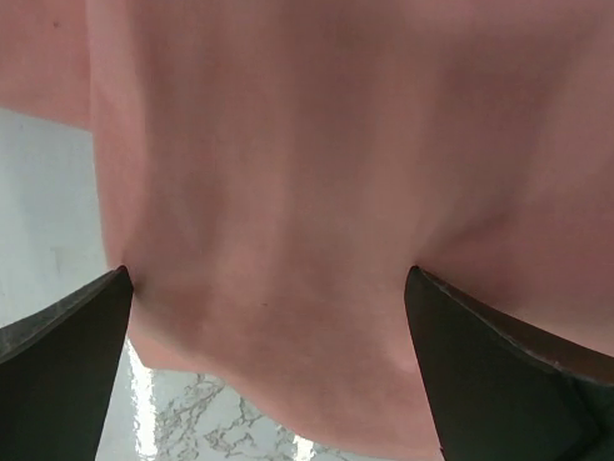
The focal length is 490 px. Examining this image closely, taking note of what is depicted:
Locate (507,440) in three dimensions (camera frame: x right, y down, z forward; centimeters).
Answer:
(3.5, 3.7, 9.0)

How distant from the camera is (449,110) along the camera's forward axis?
0.126m

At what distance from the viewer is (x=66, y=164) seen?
0.145 meters

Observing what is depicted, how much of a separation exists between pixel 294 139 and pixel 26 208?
0.300ft

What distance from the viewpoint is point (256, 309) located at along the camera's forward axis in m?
0.157

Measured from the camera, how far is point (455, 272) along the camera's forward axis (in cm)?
14.8

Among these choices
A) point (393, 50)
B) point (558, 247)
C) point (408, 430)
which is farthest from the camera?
point (408, 430)

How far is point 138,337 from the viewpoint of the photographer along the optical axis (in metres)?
0.170

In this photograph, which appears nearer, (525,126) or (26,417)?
(26,417)

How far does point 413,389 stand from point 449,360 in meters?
0.060

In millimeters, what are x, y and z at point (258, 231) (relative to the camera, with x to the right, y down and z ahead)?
(-15, 0, 145)

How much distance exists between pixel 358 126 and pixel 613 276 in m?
0.085

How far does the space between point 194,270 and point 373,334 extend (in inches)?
2.41

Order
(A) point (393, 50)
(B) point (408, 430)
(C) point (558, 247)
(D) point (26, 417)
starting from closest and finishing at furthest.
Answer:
(D) point (26, 417) < (A) point (393, 50) < (C) point (558, 247) < (B) point (408, 430)

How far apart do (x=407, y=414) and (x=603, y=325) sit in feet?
0.228

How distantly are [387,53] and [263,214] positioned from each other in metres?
0.055

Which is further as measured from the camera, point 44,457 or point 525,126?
point 525,126

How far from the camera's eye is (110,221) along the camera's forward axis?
0.150 meters

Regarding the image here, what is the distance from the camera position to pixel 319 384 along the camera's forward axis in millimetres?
173

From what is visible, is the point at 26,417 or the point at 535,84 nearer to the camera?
the point at 26,417

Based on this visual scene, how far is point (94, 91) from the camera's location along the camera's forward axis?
130 mm

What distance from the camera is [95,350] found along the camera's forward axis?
0.385 feet

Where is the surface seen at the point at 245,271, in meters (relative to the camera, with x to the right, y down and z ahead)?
(-0.019, 0.013, 0.151)
